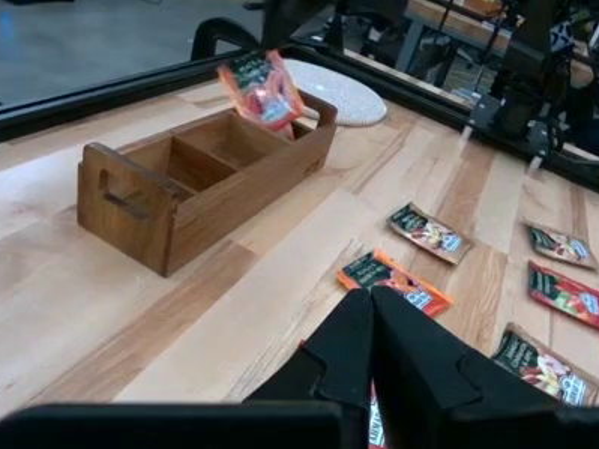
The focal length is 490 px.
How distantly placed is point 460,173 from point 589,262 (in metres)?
0.18

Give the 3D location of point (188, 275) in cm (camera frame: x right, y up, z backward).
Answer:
(-7.3, -3.4, -32.9)

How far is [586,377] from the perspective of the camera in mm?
341

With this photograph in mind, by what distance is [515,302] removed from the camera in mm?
398

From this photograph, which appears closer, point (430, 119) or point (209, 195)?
point (209, 195)

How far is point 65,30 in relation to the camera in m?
2.89

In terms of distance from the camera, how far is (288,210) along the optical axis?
42.4 cm

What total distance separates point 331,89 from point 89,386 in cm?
53.7

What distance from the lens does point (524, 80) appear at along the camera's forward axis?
25.49 inches

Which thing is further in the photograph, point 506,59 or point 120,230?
point 506,59

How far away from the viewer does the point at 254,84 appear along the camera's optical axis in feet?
1.45

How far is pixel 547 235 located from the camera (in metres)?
0.51

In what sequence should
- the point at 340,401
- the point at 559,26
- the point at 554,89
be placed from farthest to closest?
the point at 554,89 → the point at 559,26 → the point at 340,401

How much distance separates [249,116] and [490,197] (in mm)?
297

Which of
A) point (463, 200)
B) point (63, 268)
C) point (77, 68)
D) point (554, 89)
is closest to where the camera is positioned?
point (63, 268)

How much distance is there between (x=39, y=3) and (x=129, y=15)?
536 mm

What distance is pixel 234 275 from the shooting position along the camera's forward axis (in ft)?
1.12

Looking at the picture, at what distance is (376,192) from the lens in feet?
1.61

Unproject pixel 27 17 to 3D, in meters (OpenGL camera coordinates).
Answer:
(-1.578, 1.207, -2.916)

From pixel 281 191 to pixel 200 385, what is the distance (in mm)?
209

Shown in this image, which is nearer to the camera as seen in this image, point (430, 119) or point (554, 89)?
point (554, 89)

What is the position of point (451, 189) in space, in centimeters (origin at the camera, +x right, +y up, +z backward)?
(17.3, 3.9, -54.6)

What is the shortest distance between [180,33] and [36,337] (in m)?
3.48
